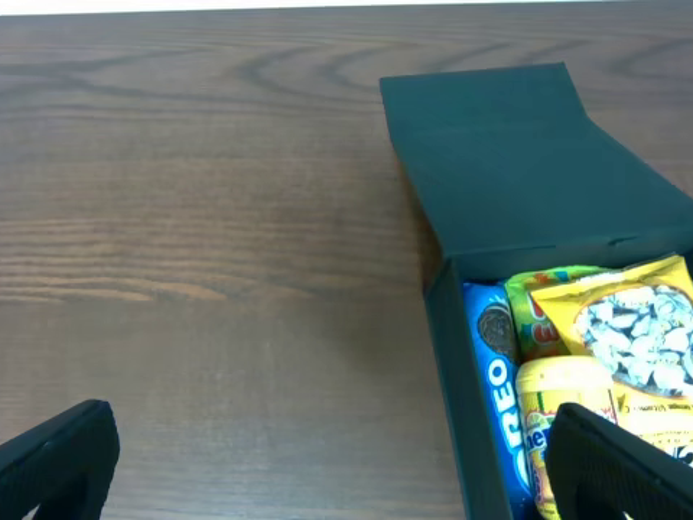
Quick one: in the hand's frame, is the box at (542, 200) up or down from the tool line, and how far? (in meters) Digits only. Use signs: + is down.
+0.046
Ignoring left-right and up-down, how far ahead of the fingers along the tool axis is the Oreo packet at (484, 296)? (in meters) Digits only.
0.227
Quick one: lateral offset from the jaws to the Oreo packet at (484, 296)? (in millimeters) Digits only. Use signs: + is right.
+115
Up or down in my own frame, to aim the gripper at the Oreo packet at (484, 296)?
down
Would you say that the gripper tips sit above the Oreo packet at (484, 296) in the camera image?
no
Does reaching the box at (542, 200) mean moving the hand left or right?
right
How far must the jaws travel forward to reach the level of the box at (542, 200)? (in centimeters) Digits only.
27.7
